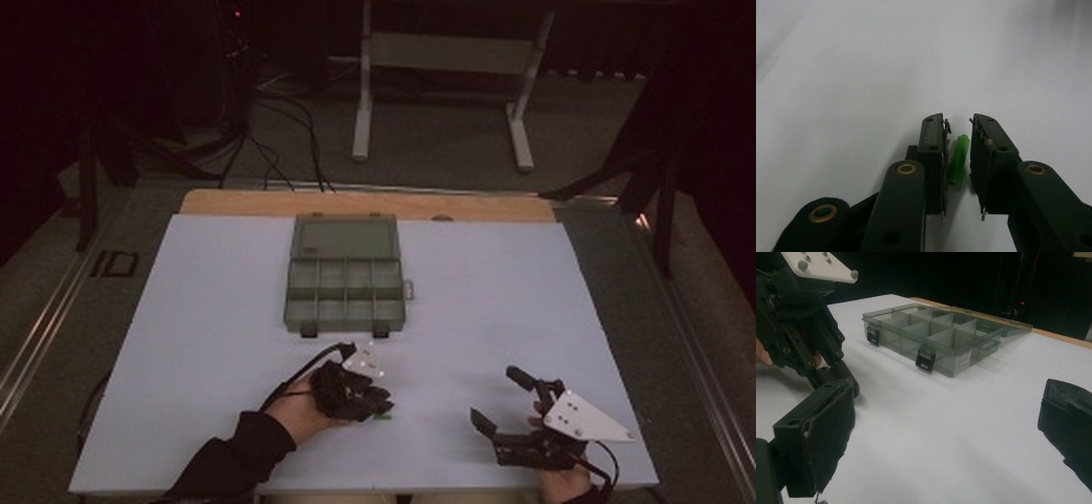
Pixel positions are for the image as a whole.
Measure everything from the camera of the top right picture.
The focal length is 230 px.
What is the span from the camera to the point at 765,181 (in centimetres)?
10.3

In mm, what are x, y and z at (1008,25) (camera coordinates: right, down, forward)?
(59, -69, 154)

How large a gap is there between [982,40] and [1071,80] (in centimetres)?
6.3

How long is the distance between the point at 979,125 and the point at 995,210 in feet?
0.106

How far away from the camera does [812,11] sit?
14.3cm

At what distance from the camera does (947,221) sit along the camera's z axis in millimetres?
103

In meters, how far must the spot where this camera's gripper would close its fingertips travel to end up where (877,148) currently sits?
0.039

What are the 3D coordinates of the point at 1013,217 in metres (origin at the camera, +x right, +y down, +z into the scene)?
(0.028, 0.029, 0.069)

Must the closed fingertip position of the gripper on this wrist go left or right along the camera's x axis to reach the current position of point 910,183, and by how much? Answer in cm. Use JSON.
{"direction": "left", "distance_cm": 2.0}

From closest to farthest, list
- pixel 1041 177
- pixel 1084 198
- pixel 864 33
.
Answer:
1. pixel 1041 177
2. pixel 1084 198
3. pixel 864 33

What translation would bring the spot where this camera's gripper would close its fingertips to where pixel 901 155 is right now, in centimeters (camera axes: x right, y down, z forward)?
(-2.7, 0.7, 0.0)

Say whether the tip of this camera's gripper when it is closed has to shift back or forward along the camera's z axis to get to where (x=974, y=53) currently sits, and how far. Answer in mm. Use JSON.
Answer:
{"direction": "forward", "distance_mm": 29}

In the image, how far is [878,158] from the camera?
4.39 inches

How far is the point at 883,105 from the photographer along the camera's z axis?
4.82 inches

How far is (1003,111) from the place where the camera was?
12.8 centimetres

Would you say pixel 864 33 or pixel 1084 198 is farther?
pixel 864 33

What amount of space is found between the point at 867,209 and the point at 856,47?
10.0 centimetres

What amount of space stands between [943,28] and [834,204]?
0.125 metres

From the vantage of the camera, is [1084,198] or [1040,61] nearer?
[1084,198]

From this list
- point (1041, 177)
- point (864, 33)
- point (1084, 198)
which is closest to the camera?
point (1041, 177)

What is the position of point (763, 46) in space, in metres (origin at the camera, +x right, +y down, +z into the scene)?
(-0.088, -0.044, 0.130)

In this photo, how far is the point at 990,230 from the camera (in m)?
0.103

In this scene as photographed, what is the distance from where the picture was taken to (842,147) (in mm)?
112

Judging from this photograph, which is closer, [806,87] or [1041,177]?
[1041,177]

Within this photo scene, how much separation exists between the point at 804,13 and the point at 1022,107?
142mm

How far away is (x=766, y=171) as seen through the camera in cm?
10.5

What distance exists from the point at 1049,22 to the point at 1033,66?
4.5 centimetres
